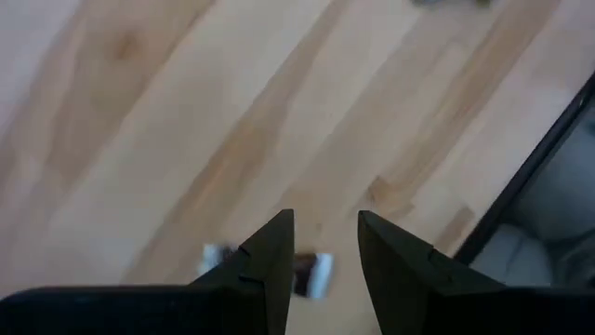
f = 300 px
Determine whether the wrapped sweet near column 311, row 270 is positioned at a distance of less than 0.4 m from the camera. yes
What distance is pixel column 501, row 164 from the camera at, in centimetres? About 22.1 cm.
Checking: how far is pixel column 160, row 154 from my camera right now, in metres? 0.154 m from the camera.
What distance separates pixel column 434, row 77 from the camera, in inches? About 7.5 in.
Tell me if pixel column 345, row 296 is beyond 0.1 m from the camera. yes
